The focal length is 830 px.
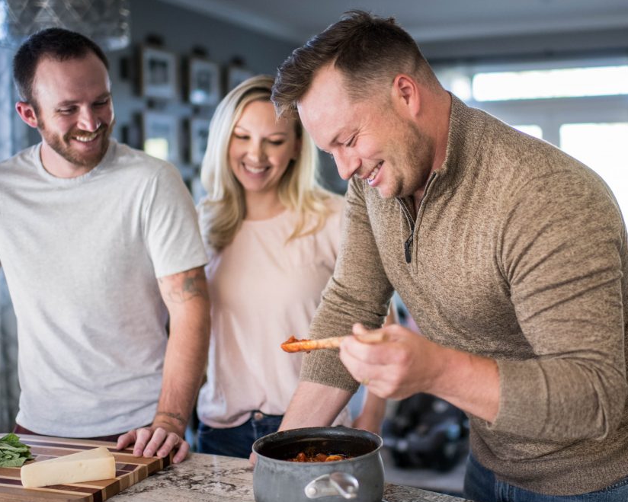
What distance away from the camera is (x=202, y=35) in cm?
632

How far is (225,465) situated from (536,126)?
22.3 feet

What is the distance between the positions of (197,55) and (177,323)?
4634mm

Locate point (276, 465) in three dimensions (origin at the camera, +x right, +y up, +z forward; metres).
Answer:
(-0.05, -0.31, 1.21)

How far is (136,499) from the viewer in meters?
1.42

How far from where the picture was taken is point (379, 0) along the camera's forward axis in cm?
612

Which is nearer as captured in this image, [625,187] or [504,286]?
[504,286]

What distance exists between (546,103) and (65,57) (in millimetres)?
6508

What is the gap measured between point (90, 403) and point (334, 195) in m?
0.90

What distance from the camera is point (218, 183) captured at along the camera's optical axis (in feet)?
7.58

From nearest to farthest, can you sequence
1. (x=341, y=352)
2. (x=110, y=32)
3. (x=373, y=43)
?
(x=341, y=352) < (x=373, y=43) < (x=110, y=32)

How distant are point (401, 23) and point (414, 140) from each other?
5.97 meters

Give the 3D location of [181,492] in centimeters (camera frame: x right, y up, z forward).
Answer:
(-23, -42, 144)

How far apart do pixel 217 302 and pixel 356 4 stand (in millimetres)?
4491

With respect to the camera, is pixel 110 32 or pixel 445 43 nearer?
pixel 110 32

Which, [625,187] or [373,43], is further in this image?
[625,187]

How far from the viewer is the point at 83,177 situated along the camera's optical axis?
6.47 ft

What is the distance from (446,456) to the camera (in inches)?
171

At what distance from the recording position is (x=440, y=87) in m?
1.48

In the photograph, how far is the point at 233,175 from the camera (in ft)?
7.52

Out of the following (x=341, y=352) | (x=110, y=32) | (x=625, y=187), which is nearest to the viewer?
(x=341, y=352)

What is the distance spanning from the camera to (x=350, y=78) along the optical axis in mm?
1394

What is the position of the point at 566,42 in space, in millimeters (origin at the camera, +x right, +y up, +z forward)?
(2322, 1919, 7559)
